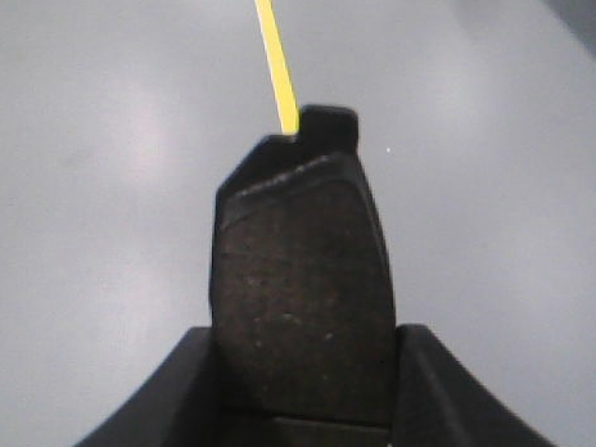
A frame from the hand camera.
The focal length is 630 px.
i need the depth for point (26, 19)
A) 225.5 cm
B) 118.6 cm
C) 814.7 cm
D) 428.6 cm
A) 225.5 cm
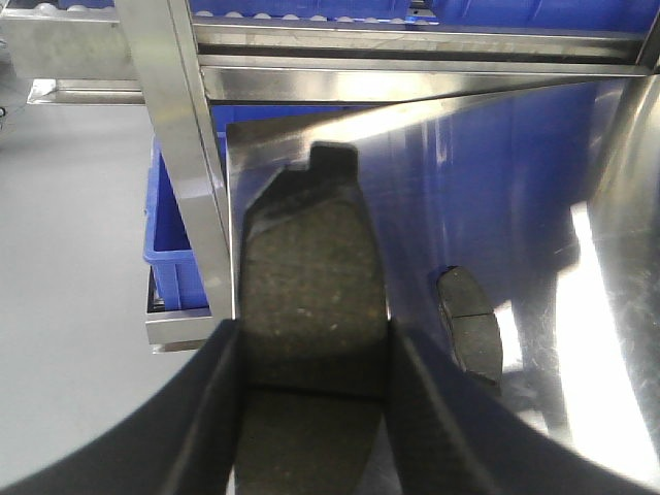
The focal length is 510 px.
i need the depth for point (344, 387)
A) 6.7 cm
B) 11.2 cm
B) 11.2 cm
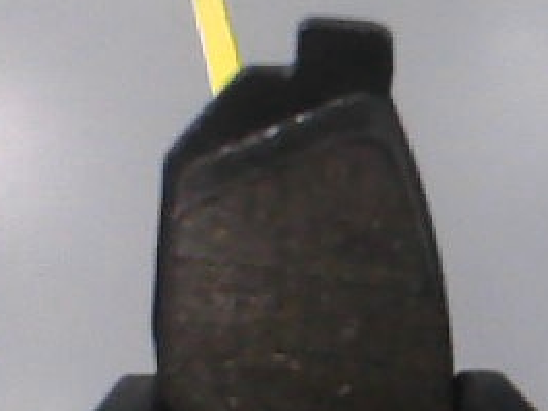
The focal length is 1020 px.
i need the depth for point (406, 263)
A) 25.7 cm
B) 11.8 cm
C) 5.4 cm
B) 11.8 cm
